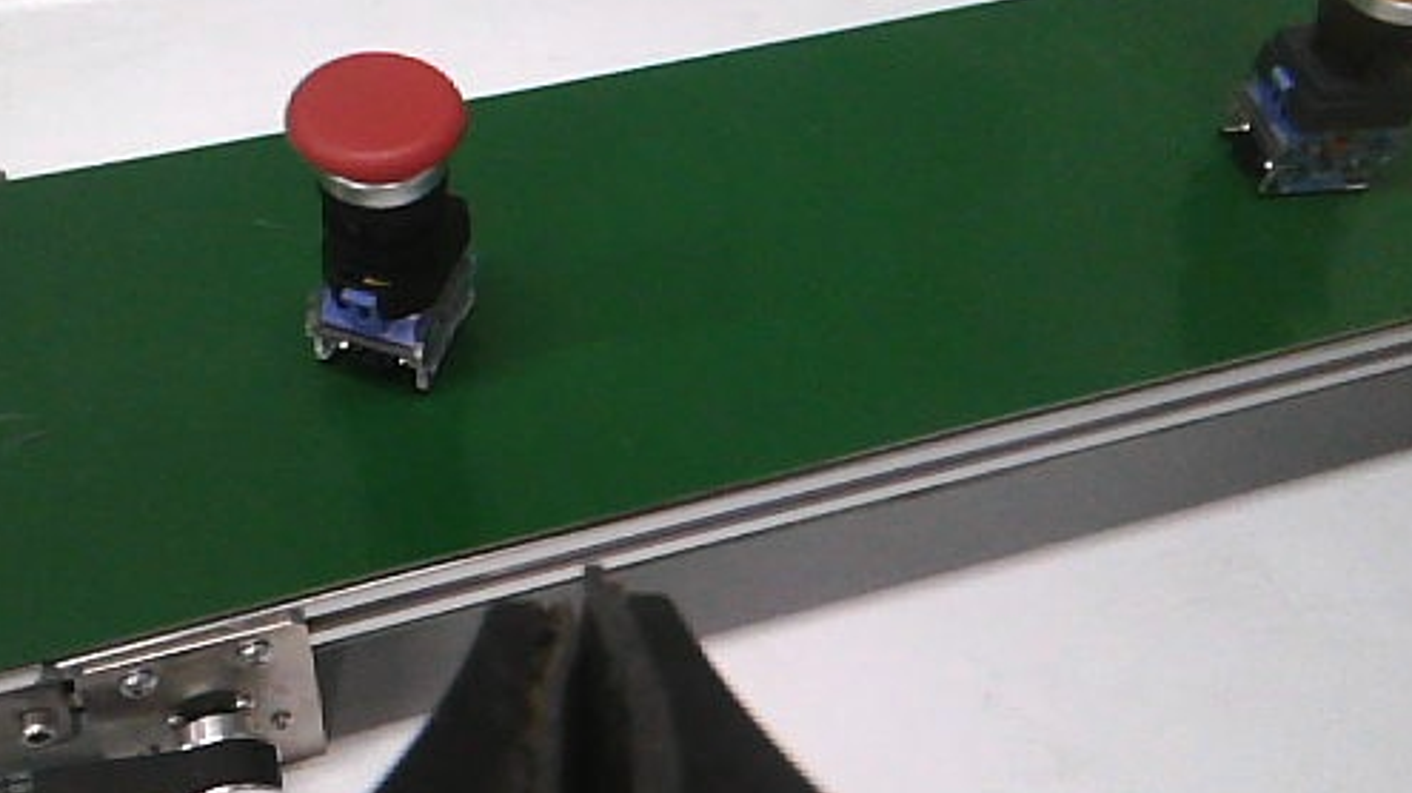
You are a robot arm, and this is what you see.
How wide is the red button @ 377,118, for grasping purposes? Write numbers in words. Four centimetres.
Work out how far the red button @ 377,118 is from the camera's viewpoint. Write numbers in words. Twenty-eight centimetres.
